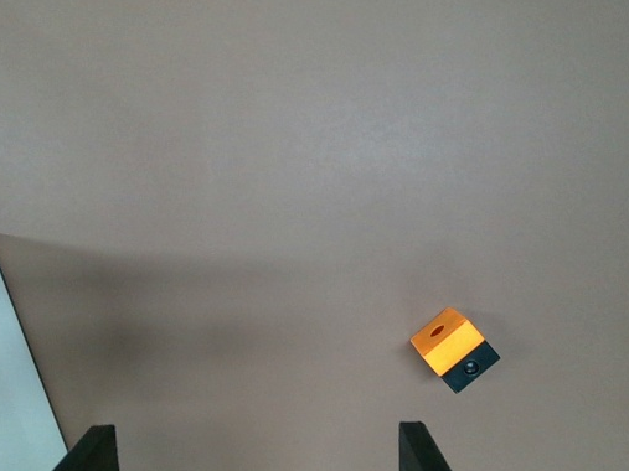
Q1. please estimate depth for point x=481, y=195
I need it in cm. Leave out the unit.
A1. 64.9

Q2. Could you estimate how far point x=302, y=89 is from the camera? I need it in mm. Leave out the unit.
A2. 627

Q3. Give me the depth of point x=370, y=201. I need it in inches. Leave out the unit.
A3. 25.4

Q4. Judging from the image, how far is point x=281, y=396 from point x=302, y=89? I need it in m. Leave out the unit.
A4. 0.418

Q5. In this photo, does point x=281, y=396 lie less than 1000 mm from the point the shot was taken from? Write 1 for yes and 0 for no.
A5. 1

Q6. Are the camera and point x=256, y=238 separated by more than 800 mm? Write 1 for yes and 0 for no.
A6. 0

